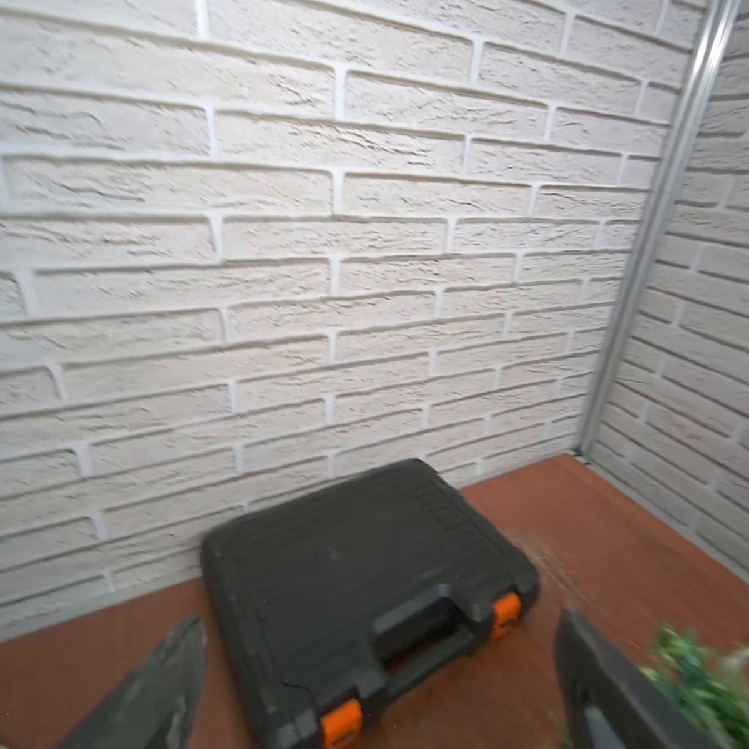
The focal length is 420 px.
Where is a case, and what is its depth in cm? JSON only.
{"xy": [364, 570], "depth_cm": 51.8}
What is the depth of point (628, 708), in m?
0.066
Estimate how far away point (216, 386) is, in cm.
52.7
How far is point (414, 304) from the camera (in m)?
0.615
